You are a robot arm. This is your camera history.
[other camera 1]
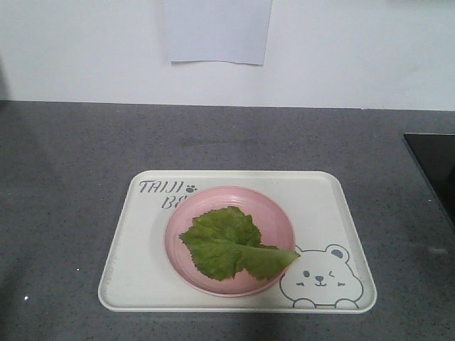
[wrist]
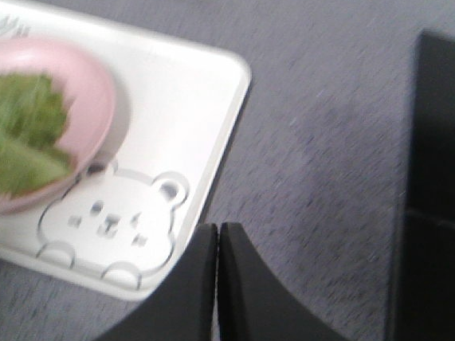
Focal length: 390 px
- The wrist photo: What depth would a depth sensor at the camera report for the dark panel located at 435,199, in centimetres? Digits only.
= 35.1
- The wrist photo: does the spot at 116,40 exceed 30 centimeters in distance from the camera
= yes
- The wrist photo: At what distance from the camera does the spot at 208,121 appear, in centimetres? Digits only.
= 38.8
